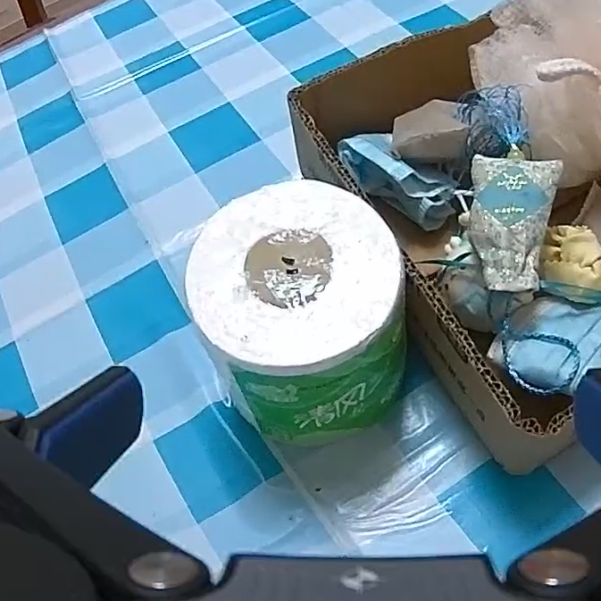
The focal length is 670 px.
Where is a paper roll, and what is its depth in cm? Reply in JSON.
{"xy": [294, 271], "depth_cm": 29.3}
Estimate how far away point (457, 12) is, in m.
0.585
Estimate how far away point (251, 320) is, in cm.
28.0
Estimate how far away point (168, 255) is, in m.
0.431
